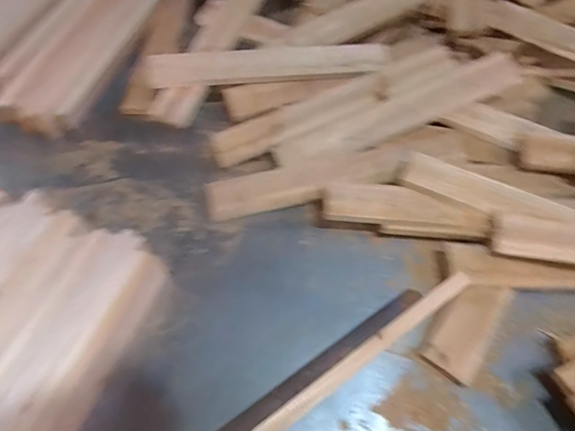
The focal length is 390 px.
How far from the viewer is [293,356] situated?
0.58 metres

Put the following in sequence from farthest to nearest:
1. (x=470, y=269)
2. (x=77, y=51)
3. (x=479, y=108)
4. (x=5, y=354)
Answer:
(x=77, y=51) > (x=479, y=108) > (x=470, y=269) > (x=5, y=354)

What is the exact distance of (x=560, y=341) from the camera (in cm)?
58.4

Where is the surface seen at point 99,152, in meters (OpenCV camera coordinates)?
(-0.396, -0.132, 0.814)

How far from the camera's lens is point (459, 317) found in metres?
0.59

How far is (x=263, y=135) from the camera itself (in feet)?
2.43

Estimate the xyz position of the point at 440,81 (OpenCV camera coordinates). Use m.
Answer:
(0.296, -0.259, 0.747)

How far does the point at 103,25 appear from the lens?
2.878 feet

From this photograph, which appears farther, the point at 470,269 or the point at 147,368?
the point at 470,269

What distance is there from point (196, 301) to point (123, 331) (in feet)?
0.39

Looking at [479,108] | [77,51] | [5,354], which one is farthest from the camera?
[77,51]

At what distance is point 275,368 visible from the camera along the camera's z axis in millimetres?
570

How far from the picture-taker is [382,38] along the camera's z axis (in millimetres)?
905

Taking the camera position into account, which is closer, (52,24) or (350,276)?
(350,276)

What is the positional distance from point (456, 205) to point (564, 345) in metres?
0.26

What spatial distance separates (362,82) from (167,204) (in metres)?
0.45

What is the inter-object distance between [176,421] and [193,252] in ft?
0.86

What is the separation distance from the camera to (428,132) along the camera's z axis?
2.437ft

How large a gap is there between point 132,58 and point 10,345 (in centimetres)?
68.1

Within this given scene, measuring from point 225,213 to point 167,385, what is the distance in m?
0.29

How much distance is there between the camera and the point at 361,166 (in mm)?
731

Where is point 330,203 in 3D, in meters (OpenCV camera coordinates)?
(0.072, -0.021, 0.649)
